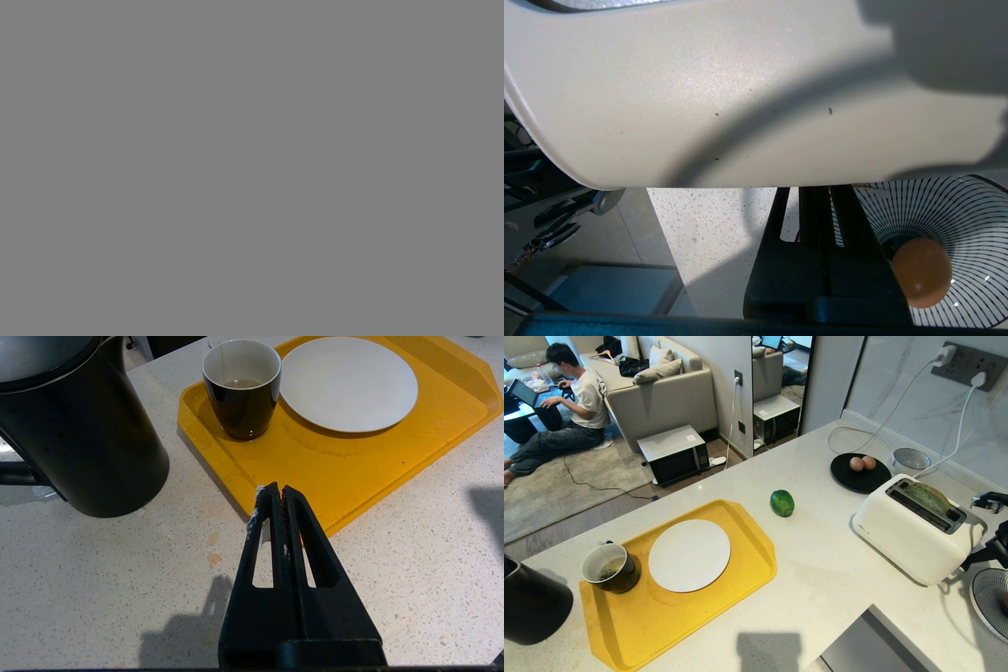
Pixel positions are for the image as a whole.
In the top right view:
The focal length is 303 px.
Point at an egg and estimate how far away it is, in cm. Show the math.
Location: (921, 273)
Edge pixels: (910, 240), (938, 301)
Size in pixels = √((938 − 910)² + (301 − 240)²) = 67 px
Physical size ≈ 4.4 cm
Distance = focal length × physical size / size in pixels = 303 × 4.4 / 67 = 19.9 cm
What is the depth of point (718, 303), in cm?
35.1
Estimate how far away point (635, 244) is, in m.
1.68
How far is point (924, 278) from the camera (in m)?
0.20
